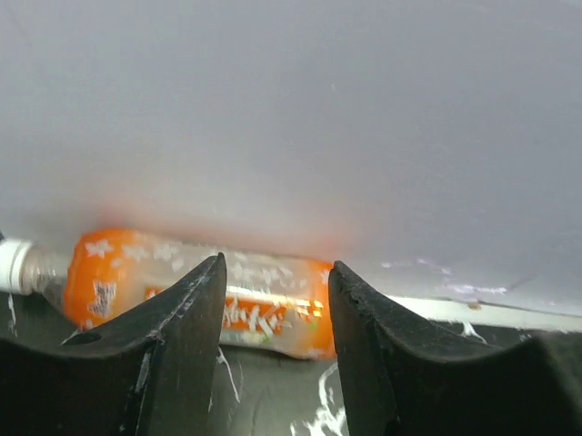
[request] Out of the orange bottle @ (276, 304) and point (561, 106), which is closer in?
[reply] Point (561, 106) is closest.
[request] Of point (300, 242) and point (5, 131), which one is farther from the camera?
[reply] Point (300, 242), by depth.
[request] Between point (456, 282) and point (257, 349), which is nearer the lens?
[reply] The nearer one is point (257, 349).
[request] Depth to point (432, 90), please. Answer in mm.
[reply] Looks like 164 millimeters.
[request] Depth of point (543, 91) from the viewer (mm)?
[reply] Close to 165 millimeters.
[request] Estimate the real-world distance between point (456, 282) and the orange bottle @ (276, 304). Answer in mm.
[reply] That's roughly 173 millimeters.
